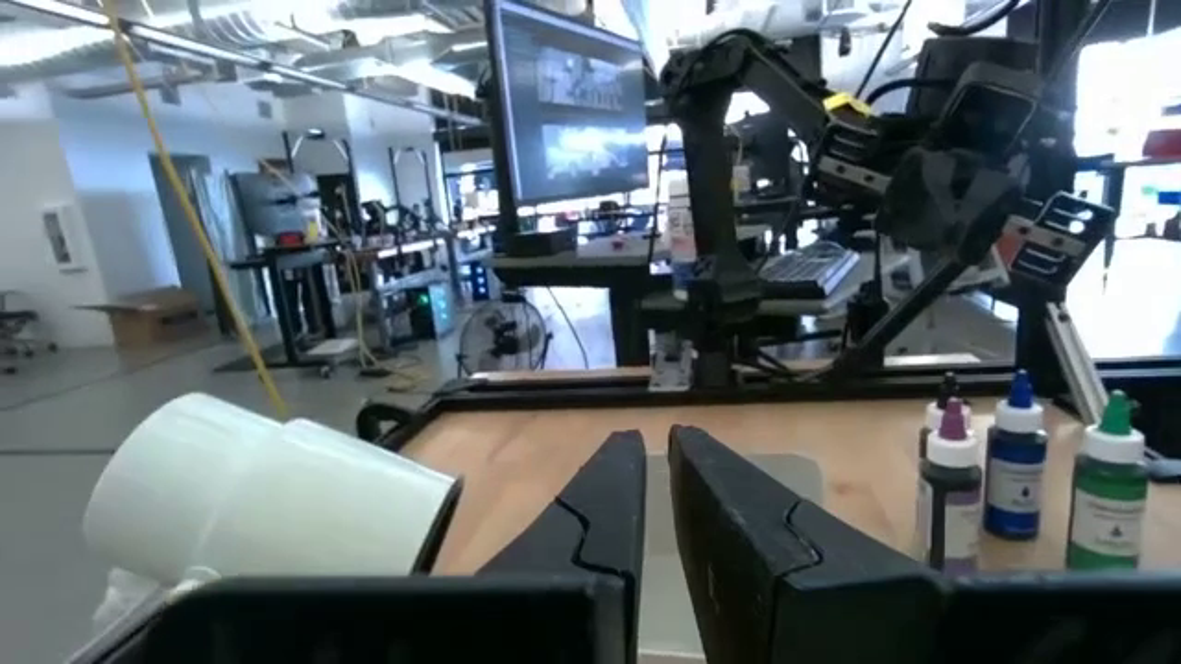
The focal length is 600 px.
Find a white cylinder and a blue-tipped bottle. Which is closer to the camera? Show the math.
White cylinder: at (240, 495), depth ≈ 27.5 cm
Blue-tipped bottle: at (1019, 439), depth ≈ 40.4 cm
Comparison: 27.5 < 40.4
Closer: white cylinder
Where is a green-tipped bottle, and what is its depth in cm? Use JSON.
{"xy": [1109, 498], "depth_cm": 35.5}
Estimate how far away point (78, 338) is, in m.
5.28
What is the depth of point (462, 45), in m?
5.07
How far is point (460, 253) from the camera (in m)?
5.03
